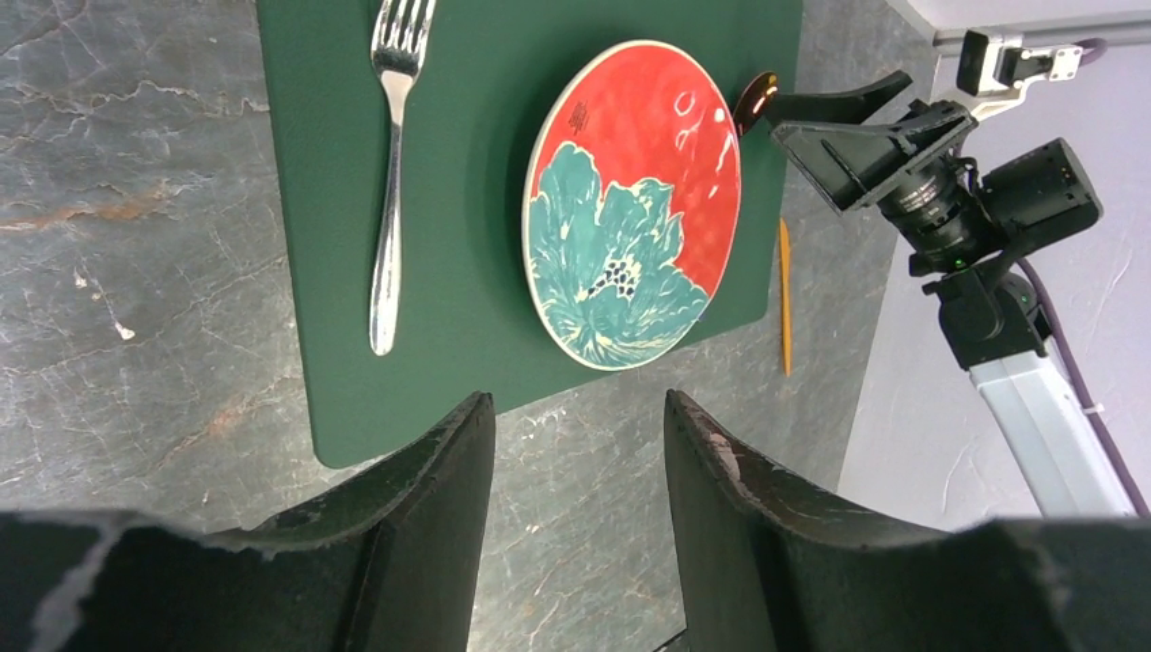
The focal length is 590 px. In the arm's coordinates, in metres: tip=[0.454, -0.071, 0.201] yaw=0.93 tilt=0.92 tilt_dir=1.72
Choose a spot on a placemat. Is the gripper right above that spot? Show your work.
Placemat: pixel (509, 46)
Spot straight below the gripper: (313, 287)
Offset right in the picture ≈ 0.118 m
Offset up in the picture ≈ 0.118 m
Picture right, in the arm's axes = (cos(yaw), sin(yaw)) = (cos(0.93), sin(0.93)) = (0.598, 0.802)
Picture up, in the arm's axes = (-sin(yaw), cos(yaw)) = (-0.802, 0.598)
Move = offset right × picture right + offset up × picture up = 0.118 × (0.598, 0.802) + 0.118 × (-0.802, 0.598) = (-0.024, 0.165) m
New position = tip + move = (0.454, -0.071) + (-0.024, 0.165) = (0.430, 0.094) m
Length of the move = √((-0.024)² + 0.165²) = 0.167 m
Lined up (within 0.02 m)? 0.167 ≥ 0.02, so no
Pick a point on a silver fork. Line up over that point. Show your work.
Silver fork: pixel (397, 40)
Spot straight below the gripper: (313, 287)
Offset right in the picture ≈ 0.050 m
Offset up in the picture ≈ 0.113 m
Picture right, in the arm's axes = (cos(yaw), sin(yaw)) = (cos(0.93), sin(0.93)) = (0.598, 0.802)
Picture up, in the arm's axes = (-sin(yaw), cos(yaw)) = (-0.802, 0.598)
Move = offset right × picture right + offset up × picture up = 0.050 × (0.598, 0.802) + 0.113 × (-0.802, 0.598) = (-0.061, 0.108) m
New position = tip + move = (0.454, -0.071) + (-0.061, 0.108) = (0.393, 0.037) m
Length of the move = √((-0.061)² + 0.108²) = 0.124 m
Lined up already (within 0.02 m)? 0.124 ≥ 0.02, so no
